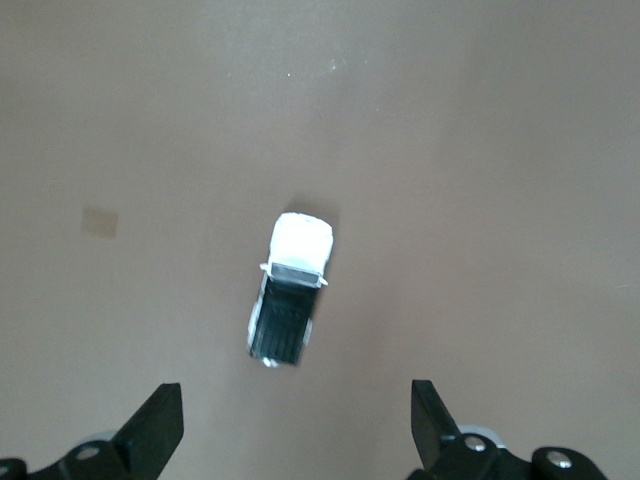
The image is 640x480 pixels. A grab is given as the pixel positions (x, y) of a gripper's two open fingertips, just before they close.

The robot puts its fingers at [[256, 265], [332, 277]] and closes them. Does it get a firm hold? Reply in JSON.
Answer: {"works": true}

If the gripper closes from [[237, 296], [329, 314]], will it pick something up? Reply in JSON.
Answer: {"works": true}

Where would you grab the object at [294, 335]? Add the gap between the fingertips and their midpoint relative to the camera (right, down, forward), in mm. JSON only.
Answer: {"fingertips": [[252, 279], [326, 295]], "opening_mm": 69, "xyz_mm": [-30, 39, 353]}

